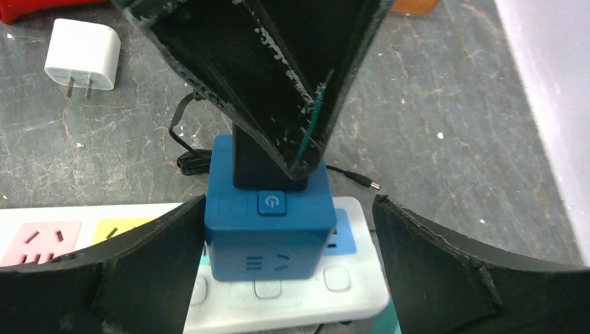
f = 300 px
Where does the plug lie, in meters, relative to the point between the gripper's closed fingertips? Use camera axes x right, y down, z forward. -> [-0.011, -0.017, -0.022]
